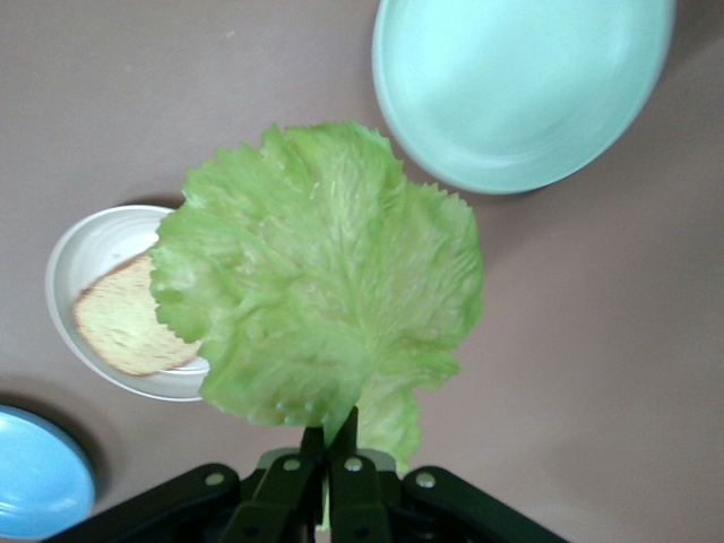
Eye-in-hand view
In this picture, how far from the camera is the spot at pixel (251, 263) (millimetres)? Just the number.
136
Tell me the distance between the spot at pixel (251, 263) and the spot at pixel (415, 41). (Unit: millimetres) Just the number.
252
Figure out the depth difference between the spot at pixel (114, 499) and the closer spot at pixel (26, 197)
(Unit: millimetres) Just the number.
153
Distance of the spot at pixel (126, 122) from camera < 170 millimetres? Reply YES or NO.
NO.
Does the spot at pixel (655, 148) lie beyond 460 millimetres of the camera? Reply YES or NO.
NO.
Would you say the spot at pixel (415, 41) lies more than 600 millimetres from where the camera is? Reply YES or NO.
NO.
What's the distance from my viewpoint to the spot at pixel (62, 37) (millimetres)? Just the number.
330
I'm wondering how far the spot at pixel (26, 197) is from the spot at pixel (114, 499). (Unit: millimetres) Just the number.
377
